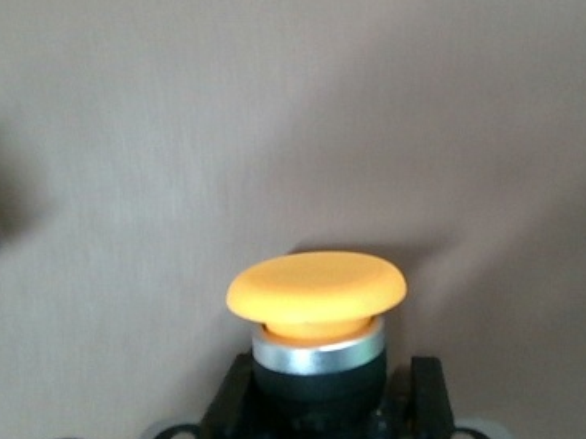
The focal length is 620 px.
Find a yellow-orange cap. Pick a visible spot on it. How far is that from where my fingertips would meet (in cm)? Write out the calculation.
Where the fingertips would meet: at (341, 393), depth ≈ 16.4 cm
Yellow-orange cap: at (312, 297), depth ≈ 12.1 cm
Forward = object depth - fingertip depth = 12.1 - 16.4 = -4.3 cm
Right of the fingertips ≈ -0.3 cm
Down from the fingertips ≈ -3.5 cm
Distance = √(forward² + right² + down²) = √((-4.3)² + (-0.3)² + (-3.5)²) = 5.6 cm
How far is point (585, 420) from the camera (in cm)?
16.2
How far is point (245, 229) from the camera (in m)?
0.161
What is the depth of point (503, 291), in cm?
16.0
